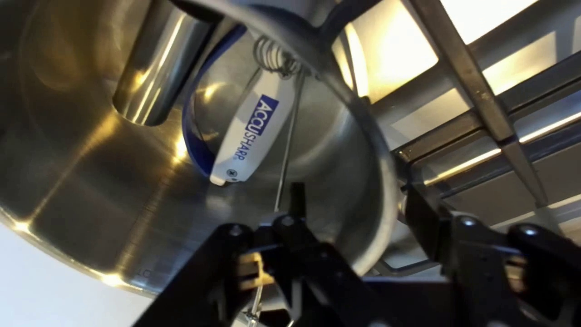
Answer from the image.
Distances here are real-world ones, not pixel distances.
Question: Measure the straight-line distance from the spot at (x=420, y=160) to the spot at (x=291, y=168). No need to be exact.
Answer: The distance of the spot at (x=420, y=160) from the spot at (x=291, y=168) is about 106 mm.

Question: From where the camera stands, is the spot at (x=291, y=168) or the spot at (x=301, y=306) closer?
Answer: Measured from the camera, the closer of the spot at (x=291, y=168) and the spot at (x=301, y=306) is the spot at (x=301, y=306).

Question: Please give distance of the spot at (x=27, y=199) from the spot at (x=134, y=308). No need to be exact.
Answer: The distance separating the spot at (x=27, y=199) and the spot at (x=134, y=308) is roughly 199 mm.

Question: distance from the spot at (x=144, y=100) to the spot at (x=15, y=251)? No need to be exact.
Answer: The spot at (x=15, y=251) lies at a distance from the spot at (x=144, y=100) of about 196 mm.

